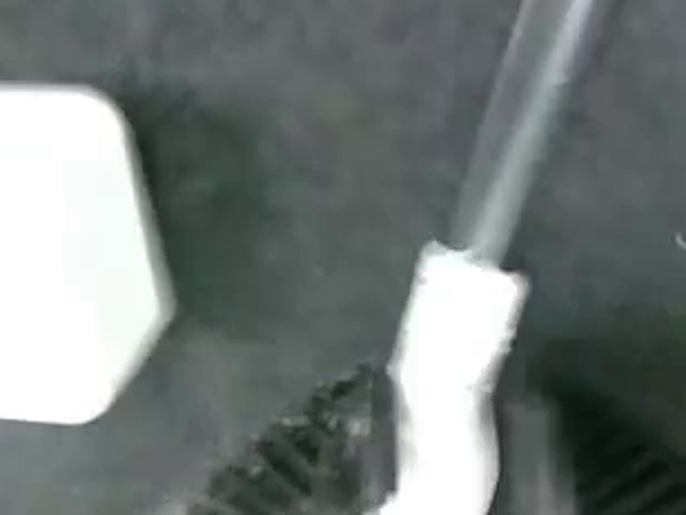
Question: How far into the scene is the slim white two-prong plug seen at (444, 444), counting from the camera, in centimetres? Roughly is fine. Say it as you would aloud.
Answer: twelve centimetres

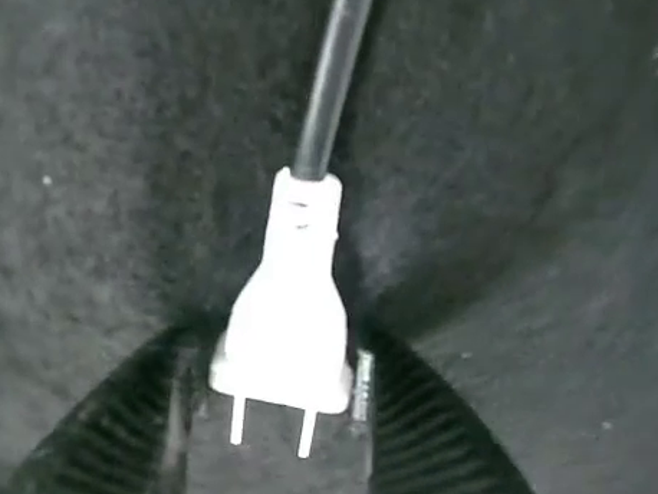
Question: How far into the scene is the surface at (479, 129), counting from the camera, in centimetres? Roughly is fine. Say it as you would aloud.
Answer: ten centimetres

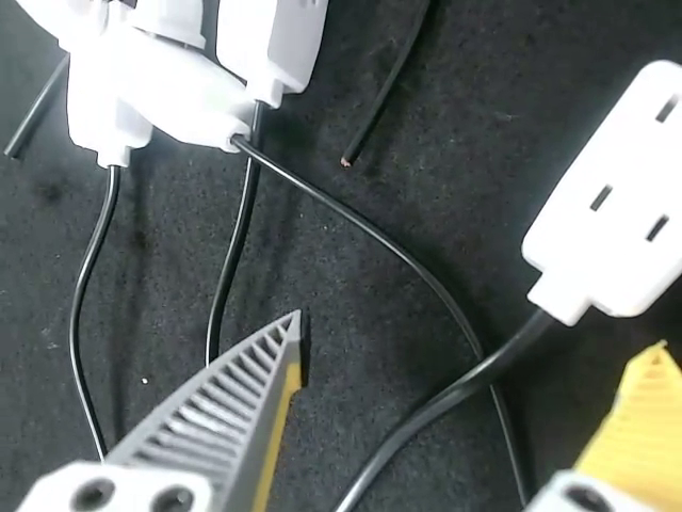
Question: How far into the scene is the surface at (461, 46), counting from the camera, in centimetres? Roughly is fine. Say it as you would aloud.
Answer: fourteen centimetres

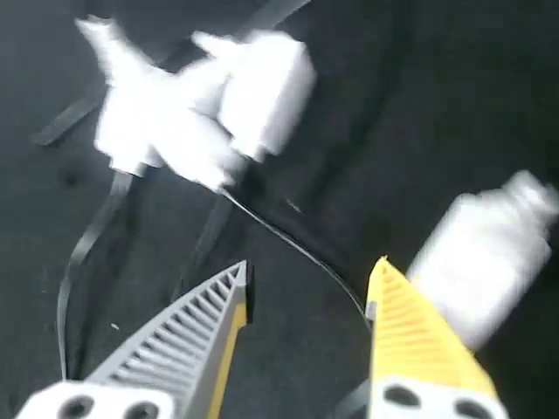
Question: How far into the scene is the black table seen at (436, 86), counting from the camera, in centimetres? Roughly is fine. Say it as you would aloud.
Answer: seventeen centimetres

